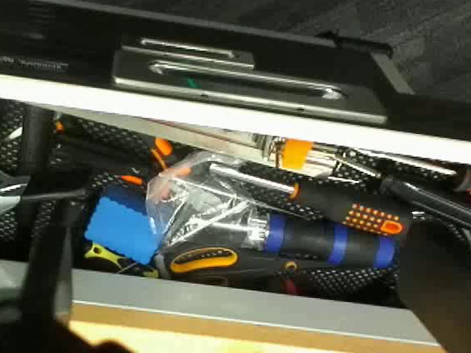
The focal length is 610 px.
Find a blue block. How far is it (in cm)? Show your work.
Location: (122, 225)
Edges: (95, 208), (157, 234)
Apparent size = sqrt((157 - 95)**2 + (234 - 208)**2) = 67 px
Actual size ~ 6.2 cm
Distance from the camera = focal length * actual size / apparent size = 610 * 6.2 / 67 = 56.4 cm
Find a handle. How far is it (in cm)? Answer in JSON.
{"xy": [247, 86], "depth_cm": 46.7}
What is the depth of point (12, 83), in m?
0.41
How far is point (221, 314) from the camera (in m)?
0.53
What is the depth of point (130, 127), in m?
0.51
